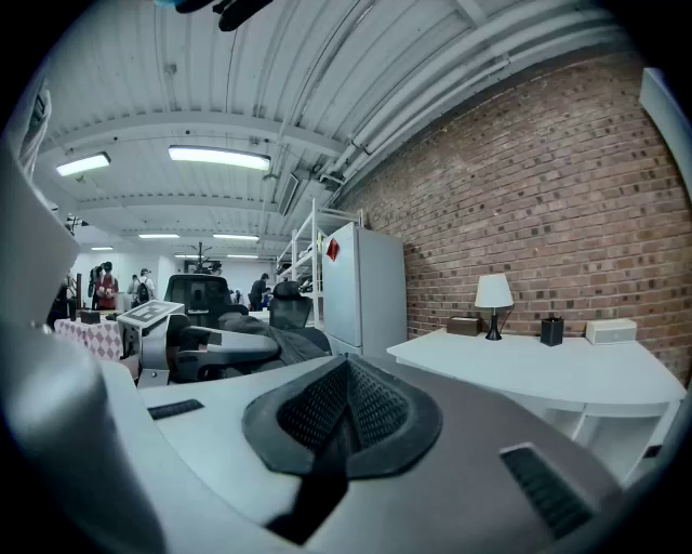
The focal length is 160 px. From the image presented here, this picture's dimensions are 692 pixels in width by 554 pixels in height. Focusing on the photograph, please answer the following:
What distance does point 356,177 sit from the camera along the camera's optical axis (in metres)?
2.208

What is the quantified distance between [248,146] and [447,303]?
2936mm

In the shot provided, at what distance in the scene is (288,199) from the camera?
2665mm

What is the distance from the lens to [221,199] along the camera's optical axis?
2.769 meters

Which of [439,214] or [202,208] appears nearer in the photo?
[439,214]

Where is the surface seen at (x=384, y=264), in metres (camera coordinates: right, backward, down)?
(0.289, -1.250, -0.072)

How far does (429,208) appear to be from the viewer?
1.235 metres

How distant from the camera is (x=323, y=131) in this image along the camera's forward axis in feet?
5.431

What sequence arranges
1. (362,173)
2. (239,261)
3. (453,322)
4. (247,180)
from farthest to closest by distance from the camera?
(239,261) → (247,180) → (362,173) → (453,322)

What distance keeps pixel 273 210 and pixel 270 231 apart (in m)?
1.344

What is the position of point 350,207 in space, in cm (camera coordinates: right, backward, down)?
(5.4, -232.3, -98.8)

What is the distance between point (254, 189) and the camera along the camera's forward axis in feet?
9.008

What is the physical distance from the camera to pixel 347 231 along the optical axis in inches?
45.50

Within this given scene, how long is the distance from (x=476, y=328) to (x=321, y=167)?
105.84 inches

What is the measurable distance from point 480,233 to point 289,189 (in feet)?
8.589

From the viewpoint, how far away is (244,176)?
234.6cm

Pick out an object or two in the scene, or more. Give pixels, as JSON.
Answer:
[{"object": "thin black strap", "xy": [308, 491]}]

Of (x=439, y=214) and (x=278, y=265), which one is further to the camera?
(x=278, y=265)
